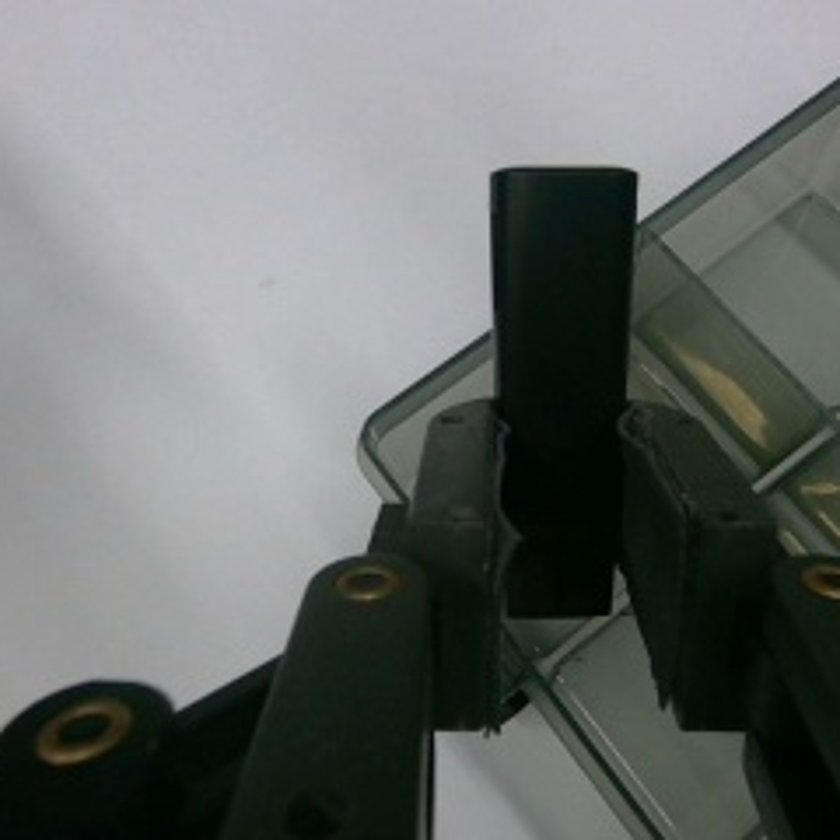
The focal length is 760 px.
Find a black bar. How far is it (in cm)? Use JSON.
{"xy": [561, 208], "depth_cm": 8.4}
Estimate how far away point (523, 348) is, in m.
0.09
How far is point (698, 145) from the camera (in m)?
0.19
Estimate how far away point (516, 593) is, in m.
0.10
